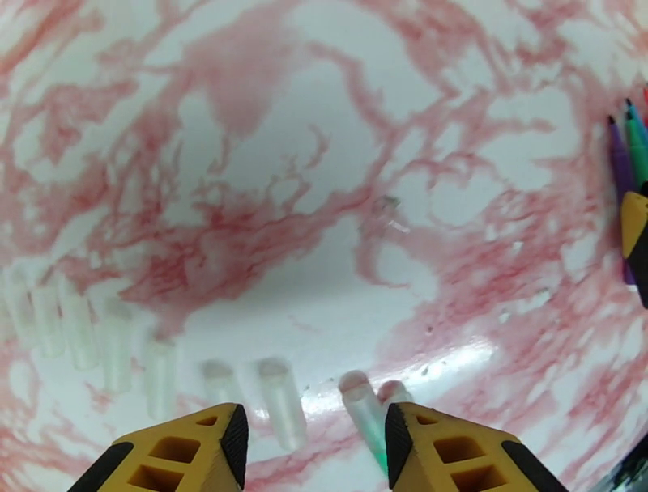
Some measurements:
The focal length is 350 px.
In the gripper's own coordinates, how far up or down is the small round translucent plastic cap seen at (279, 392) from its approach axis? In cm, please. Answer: 4.3 centimeters down
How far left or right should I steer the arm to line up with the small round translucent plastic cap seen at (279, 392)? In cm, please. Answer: 2.0 centimeters to the left
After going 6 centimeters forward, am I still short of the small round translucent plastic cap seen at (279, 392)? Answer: no
